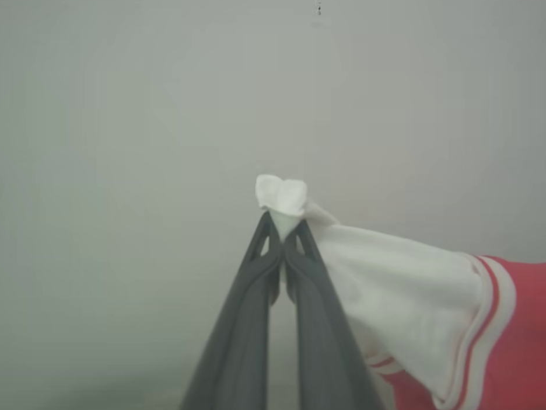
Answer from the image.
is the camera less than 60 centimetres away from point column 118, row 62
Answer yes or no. Yes
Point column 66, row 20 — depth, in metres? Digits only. 0.36
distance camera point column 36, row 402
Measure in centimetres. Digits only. 52
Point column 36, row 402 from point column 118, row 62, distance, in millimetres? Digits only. 599
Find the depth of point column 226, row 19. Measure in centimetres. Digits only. 39
